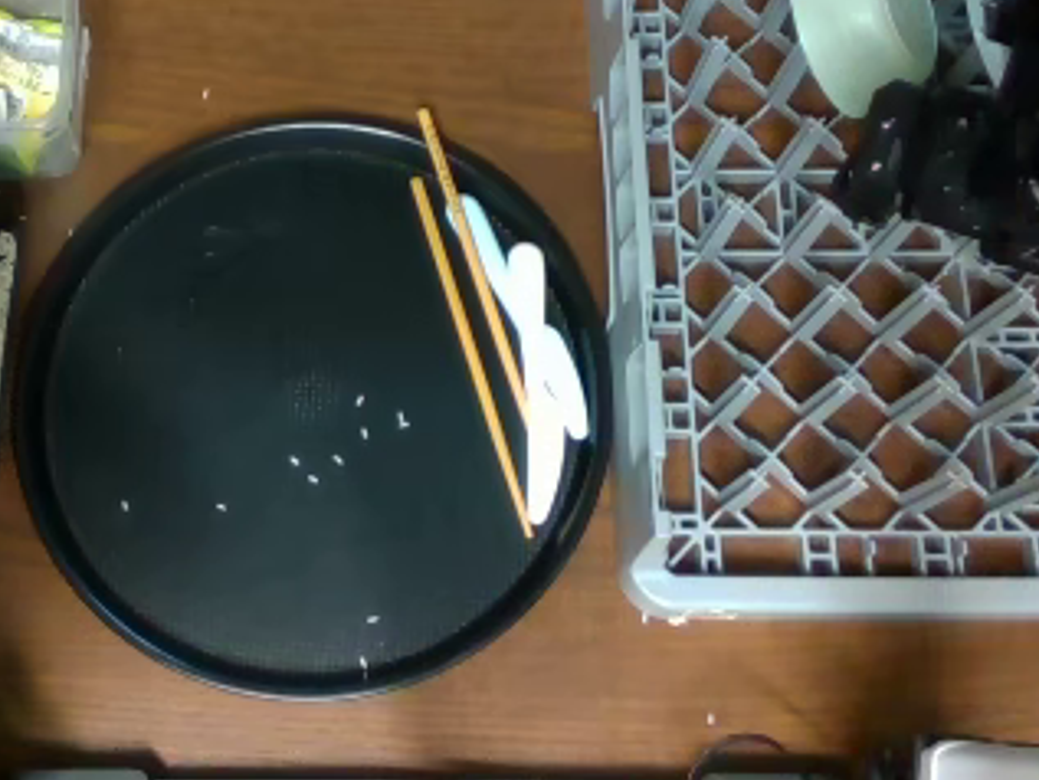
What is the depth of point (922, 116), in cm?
68.8
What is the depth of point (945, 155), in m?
0.68
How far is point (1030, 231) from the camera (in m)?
0.65
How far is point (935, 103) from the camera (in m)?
0.68
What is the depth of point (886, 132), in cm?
69.8
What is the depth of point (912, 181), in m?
0.68
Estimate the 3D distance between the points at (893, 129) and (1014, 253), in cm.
7.8
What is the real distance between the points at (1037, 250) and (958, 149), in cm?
5.8
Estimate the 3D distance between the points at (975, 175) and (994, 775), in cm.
25.6
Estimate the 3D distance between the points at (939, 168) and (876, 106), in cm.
4.3
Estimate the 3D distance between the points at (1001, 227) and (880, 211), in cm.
5.4
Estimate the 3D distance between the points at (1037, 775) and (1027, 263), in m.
0.23
